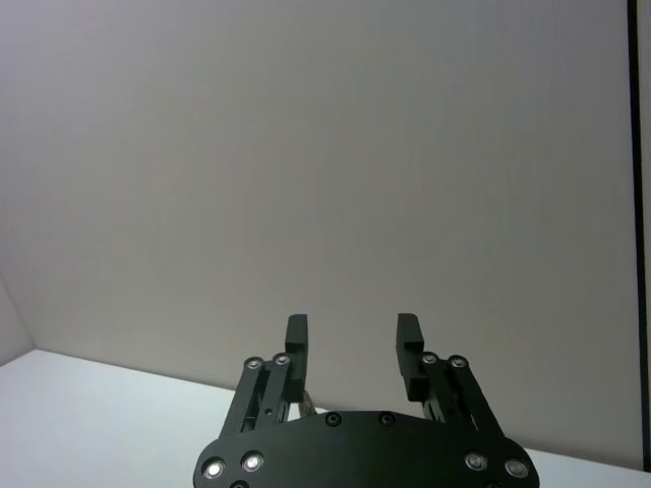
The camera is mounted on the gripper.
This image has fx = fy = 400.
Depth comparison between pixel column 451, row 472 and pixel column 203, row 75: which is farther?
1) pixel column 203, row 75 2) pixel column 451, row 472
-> 1
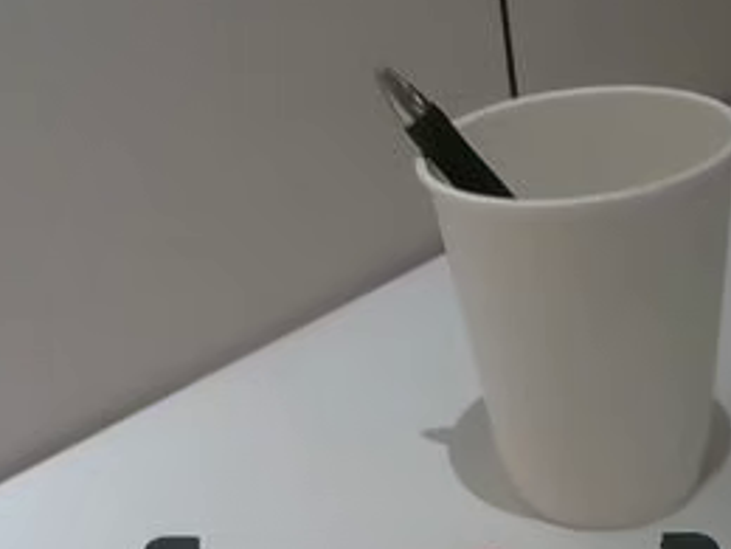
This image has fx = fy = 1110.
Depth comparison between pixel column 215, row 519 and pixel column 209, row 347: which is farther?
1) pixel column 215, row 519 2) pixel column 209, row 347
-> 2
